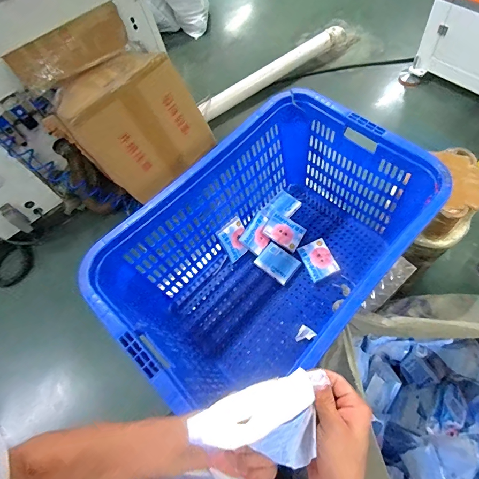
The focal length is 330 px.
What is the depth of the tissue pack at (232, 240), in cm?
101.4
